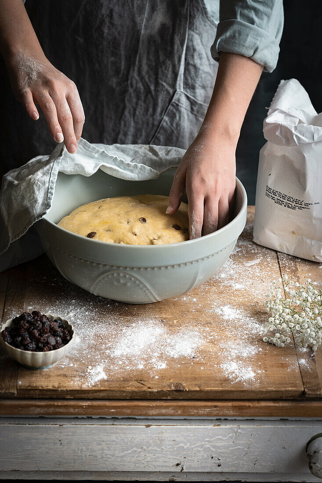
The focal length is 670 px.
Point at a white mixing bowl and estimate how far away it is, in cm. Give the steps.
Position in the image: (132, 259)
Edges: (37, 228), (226, 259)
Apparent size = sqrt((226 - 37)^2 + (259 - 228)^2) = 192 px
Real size ≈ 29.0 cm
Distance = focal length * real size / apparent size = 670 * 29.0 / 192 = 101.2 cm
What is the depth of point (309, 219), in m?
1.204
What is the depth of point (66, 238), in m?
0.984
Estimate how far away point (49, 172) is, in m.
1.060
